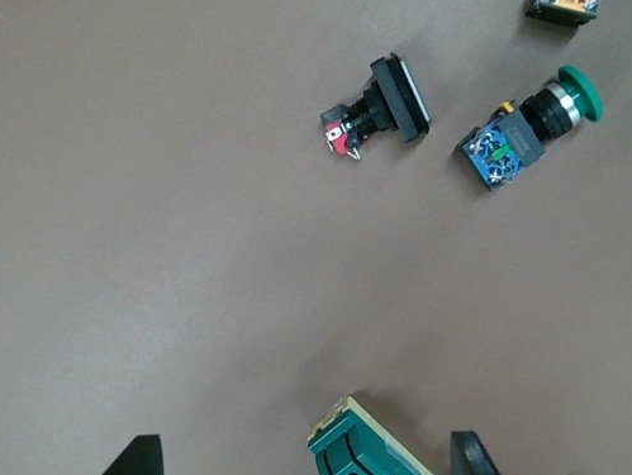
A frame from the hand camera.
> Which is closer to where the photo was taken from, pixel (47, 414) or pixel (603, 37)?
a) pixel (603, 37) b) pixel (47, 414)
a
> What is the distance between the camera and pixel (19, 141)?
a) 1.07 metres b) 0.35 metres c) 0.74 metres d) 0.51 metres
b
> Need depth of pixel (614, 196) from the camera.
a) 0.95 metres b) 0.54 metres c) 0.31 metres
c
> What's the z-distance of pixel (619, 195) from the camera?
a) 0.31 metres b) 0.63 metres
a
> Does pixel (467, 152) appear deeper in the image than pixel (359, 327)?
a) Yes b) No
b
> Distance from pixel (47, 414) to pixel (619, 195)?
a) 3.57 metres b) 0.46 metres c) 0.91 metres d) 1.81 metres
b
